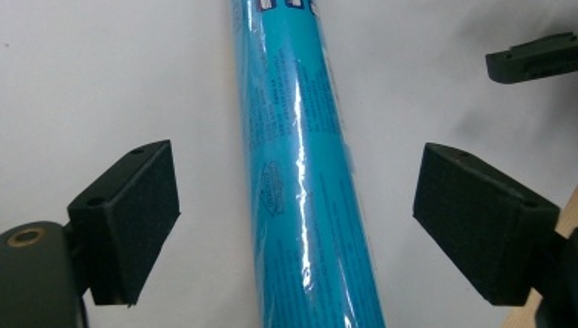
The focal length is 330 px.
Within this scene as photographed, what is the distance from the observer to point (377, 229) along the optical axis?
0.201m

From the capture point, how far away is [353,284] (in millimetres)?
136

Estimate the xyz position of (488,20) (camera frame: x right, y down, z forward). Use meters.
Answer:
(0.167, -0.120, 0.287)

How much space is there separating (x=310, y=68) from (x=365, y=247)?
95 millimetres

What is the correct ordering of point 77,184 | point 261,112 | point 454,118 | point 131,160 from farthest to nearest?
point 454,118
point 77,184
point 261,112
point 131,160

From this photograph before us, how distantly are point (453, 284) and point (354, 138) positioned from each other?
0.105 metres

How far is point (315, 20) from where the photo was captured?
19.6cm

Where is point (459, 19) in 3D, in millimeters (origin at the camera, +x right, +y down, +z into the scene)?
(142, -121, 284)

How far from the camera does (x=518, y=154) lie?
0.235 meters

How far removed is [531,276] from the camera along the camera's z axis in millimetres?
73

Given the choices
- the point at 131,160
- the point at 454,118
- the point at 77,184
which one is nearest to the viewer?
the point at 131,160

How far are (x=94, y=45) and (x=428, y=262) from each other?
10.84 inches

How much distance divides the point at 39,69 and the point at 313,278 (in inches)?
9.54

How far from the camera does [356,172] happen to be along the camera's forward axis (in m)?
0.215

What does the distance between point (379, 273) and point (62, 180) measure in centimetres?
20.1

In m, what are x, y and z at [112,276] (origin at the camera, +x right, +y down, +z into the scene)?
(-0.039, 0.025, 0.070)

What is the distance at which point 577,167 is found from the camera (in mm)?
234

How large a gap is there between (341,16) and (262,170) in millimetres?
176

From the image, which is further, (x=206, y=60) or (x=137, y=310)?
(x=206, y=60)

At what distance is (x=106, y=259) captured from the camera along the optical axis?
2.72 inches

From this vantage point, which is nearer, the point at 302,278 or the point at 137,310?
the point at 302,278

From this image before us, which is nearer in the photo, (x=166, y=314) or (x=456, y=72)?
(x=166, y=314)

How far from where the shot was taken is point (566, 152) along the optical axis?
0.239 meters
